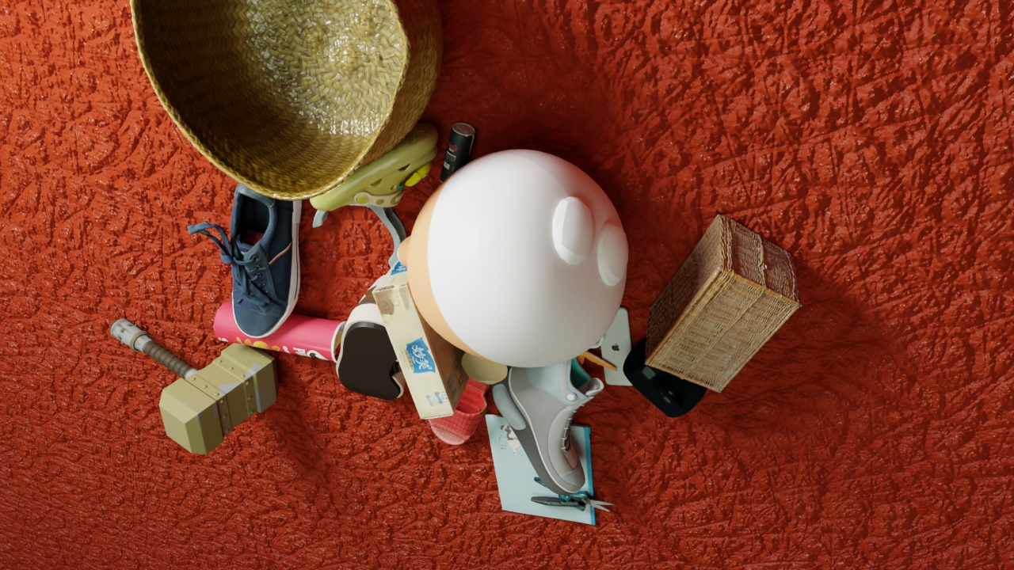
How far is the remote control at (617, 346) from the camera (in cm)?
107.6
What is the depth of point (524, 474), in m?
1.278
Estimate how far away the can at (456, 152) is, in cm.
94.8
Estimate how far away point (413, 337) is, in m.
1.007
